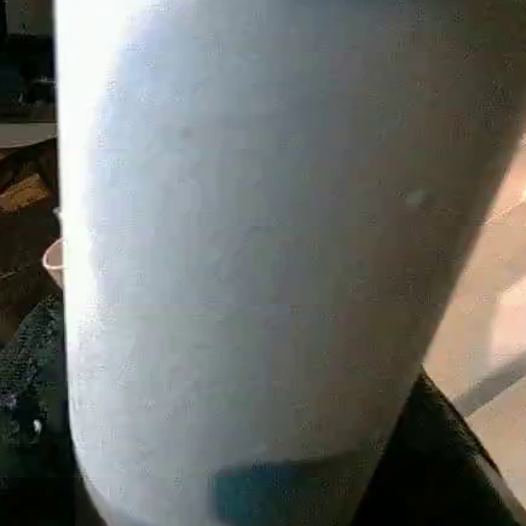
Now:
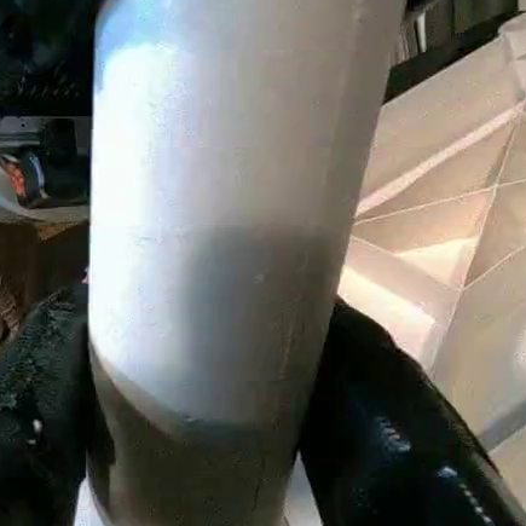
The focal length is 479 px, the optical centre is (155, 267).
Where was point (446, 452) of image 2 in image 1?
on the gripper
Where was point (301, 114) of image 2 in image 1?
out of view
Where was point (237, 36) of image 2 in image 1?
out of view
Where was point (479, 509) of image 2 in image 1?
on the gripper
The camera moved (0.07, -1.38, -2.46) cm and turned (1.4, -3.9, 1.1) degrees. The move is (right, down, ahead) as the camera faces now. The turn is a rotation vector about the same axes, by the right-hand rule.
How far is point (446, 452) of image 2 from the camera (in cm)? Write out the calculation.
In image 1: it moves with the camera, so can't triangulate
Estimated depth ≈ 6.1 cm
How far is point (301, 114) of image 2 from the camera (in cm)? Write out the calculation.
In image 1: out of view, so can't triangulate
Estimated depth ≈ 5.9 cm
